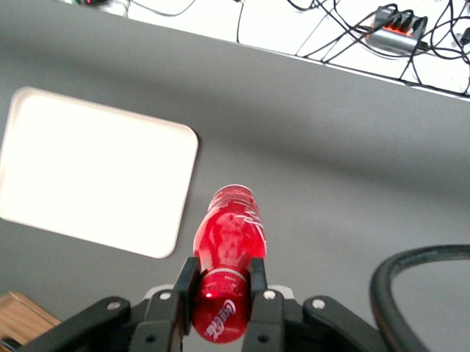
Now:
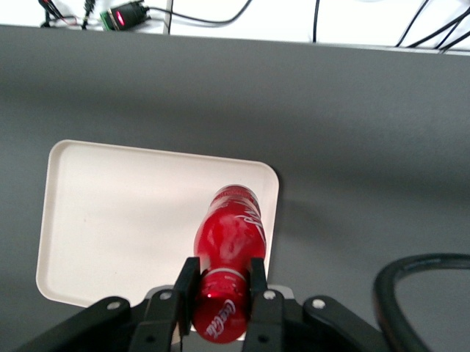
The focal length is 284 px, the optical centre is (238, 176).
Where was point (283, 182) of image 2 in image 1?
[201, 145]
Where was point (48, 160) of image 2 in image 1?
[12, 106]
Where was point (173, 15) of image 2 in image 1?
[132, 2]
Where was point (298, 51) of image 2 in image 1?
[224, 47]
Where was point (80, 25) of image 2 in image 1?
out of view
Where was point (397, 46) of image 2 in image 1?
[295, 54]
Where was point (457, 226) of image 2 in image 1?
[318, 187]
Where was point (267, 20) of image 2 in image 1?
[205, 18]
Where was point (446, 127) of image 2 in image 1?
[319, 117]
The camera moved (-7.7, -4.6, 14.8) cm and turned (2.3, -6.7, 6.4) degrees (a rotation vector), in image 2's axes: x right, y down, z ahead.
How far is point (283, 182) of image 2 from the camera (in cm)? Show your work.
In image 1: (201, 145)
Lens distortion: small
Without the rotation = (201, 145) rotated by (-2.3, 6.7, -6.4) degrees = (232, 159)
Shift in x = 232 - 283 = -51 px
Pixels from centre = 232 - 238 = -6 px
Depth = (focal length * move right - pixels from centre * move ahead) / shift = (284 * (-7.7) - (-6) * 14.8) / (-51) = (-2186.8 - (-88.8)) / (-51) = -2098 / (-51) = 41.1 cm
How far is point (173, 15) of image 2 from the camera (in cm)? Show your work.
In image 1: (132, 2)
Lens distortion: small
Without the rotation = (132, 2) rotated by (-2.3, 6.7, -6.4) degrees = (153, 34)
Shift in x = 153 - 173 = -20 px
Pixels from centre = 153 - 238 = -85 px
Depth = (focal length * move right - pixels from centre * move ahead) / shift = (284 * (-7.7) - (-85) * 14.8) / (-20) = (-2186.8 - (-1258)) / (-20) = -928.8 / (-20) = 46.4 cm
